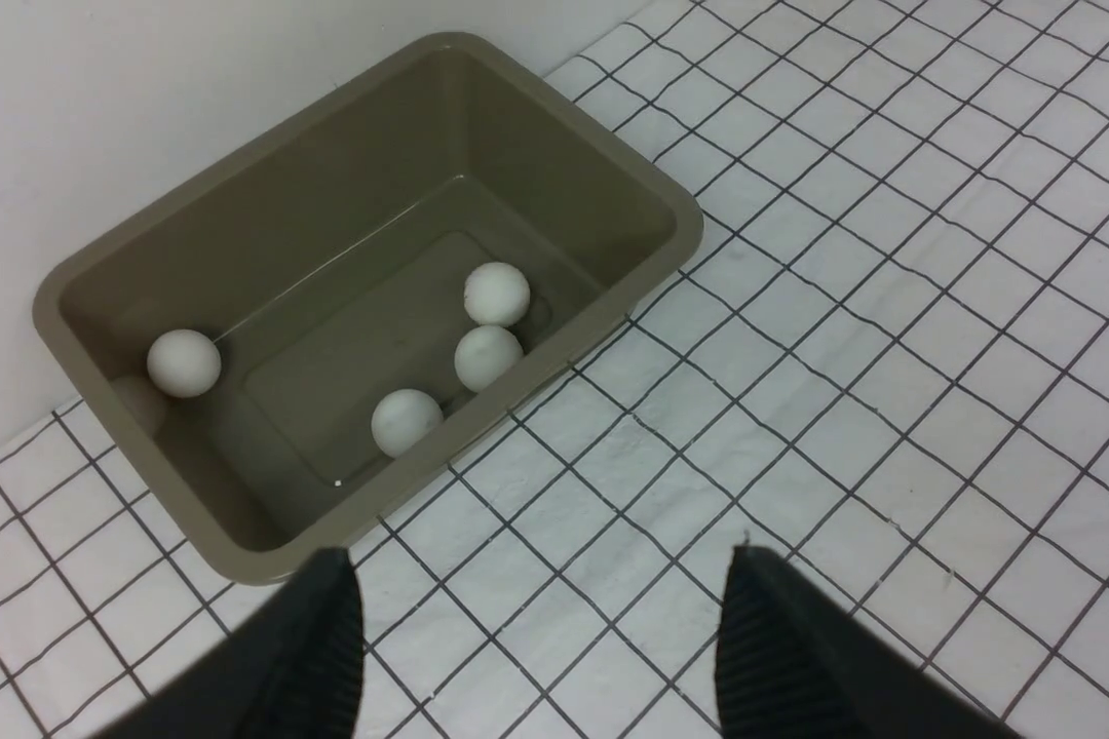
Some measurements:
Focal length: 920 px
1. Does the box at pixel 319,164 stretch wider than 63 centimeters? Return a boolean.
False
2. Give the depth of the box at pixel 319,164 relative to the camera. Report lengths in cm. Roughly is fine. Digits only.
55
